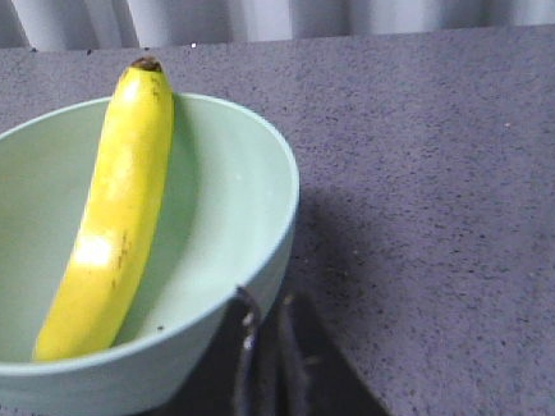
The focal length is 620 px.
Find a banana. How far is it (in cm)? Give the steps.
Pixel: (96, 289)
Endpoints: (84, 206), (155, 228)
Apparent size = sqrt((155 - 84)**2 + (228 - 206)**2) = 74 px
Physical size ~ 3.9 cm
Distance from the camera = focal length * physical size / apparent size = 620 * 3.9 / 74 = 32.7 cm
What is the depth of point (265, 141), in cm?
33.5
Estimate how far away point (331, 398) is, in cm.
8.0
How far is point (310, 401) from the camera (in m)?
0.080
